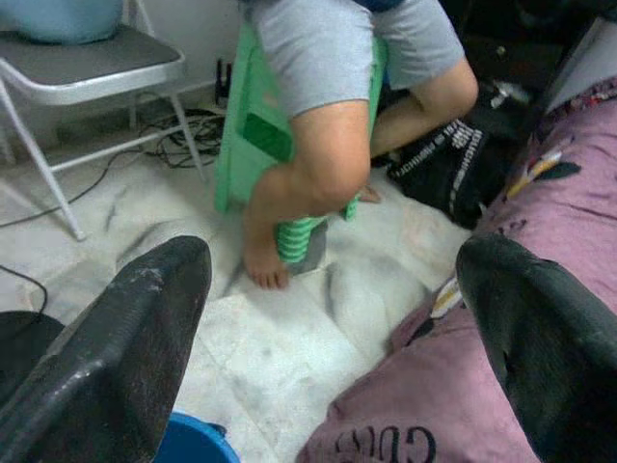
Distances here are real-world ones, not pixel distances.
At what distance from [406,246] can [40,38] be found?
1049mm

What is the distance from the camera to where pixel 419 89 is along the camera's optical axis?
35.63 inches

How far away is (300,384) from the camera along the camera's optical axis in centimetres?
83.0

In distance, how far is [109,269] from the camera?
0.927 m

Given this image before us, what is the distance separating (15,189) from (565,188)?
1.318 metres

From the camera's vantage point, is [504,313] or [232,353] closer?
[504,313]

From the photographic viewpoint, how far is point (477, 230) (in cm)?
106.9

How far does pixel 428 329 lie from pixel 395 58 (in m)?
0.570

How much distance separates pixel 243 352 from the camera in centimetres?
85.3

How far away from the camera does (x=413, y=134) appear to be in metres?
1.013

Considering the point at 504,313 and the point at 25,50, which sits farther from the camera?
the point at 25,50

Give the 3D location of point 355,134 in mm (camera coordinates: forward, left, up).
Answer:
(619, -73, 154)

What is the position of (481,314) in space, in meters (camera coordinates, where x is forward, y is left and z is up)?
(0.091, -0.040, -0.019)

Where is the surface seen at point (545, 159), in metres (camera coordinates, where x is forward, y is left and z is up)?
(0.970, -0.588, 0.181)

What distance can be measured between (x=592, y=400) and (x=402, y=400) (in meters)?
0.508

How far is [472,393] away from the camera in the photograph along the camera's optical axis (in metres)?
0.438

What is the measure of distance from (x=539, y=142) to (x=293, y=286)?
33.22 inches

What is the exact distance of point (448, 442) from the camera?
16.04 inches

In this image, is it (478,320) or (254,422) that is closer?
(478,320)

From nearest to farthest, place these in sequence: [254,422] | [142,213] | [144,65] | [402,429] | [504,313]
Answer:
[504,313], [402,429], [254,422], [144,65], [142,213]

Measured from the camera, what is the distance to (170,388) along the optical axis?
7.7cm

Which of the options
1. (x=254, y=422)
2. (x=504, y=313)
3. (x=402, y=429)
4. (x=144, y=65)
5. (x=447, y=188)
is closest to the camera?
(x=504, y=313)

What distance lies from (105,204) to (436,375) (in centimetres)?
93.8
